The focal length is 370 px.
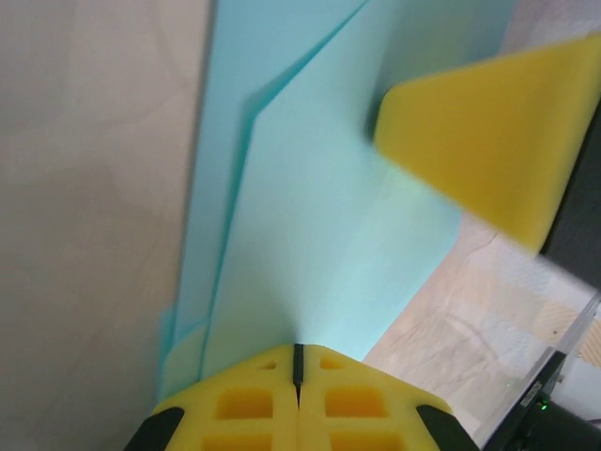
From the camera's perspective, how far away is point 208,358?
7.7 cm

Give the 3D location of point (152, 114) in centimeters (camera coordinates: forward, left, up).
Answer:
(5.4, 2.1, 1.6)

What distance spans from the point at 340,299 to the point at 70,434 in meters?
0.06

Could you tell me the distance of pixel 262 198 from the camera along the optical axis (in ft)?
0.24

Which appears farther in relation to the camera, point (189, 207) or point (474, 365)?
point (474, 365)

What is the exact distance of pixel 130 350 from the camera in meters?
0.06

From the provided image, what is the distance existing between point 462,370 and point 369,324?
126 millimetres

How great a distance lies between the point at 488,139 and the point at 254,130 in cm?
4.1

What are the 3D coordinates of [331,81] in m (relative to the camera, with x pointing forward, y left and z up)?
(0.073, -0.007, 0.029)

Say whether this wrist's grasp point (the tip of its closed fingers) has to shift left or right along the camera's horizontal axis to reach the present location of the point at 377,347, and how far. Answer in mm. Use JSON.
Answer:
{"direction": "right", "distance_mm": 27}

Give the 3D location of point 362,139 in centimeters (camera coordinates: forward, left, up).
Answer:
(8.4, -1.5, 2.0)

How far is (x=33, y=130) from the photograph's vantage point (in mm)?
45

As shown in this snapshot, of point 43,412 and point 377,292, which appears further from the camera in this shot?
point 377,292

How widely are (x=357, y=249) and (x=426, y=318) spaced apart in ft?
0.22

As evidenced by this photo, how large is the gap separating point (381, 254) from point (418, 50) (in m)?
0.05

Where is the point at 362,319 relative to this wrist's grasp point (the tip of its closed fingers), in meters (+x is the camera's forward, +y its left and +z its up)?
(0.016, -0.019, 0.008)

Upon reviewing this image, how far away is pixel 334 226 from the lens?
0.292ft

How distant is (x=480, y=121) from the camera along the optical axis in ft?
0.21

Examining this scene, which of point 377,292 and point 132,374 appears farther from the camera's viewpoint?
point 377,292

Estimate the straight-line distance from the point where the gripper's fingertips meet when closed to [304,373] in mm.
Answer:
20

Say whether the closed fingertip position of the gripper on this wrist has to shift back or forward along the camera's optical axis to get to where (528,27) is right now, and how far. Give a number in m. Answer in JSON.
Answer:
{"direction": "forward", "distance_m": 0.027}

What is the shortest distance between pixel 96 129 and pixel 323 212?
0.163 ft

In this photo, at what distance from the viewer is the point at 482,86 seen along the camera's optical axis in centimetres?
6.4

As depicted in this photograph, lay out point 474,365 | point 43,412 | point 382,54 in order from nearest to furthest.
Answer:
point 43,412, point 382,54, point 474,365

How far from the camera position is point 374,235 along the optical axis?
0.10m

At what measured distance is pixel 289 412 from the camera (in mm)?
60

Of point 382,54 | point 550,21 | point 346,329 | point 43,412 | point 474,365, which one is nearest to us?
point 43,412
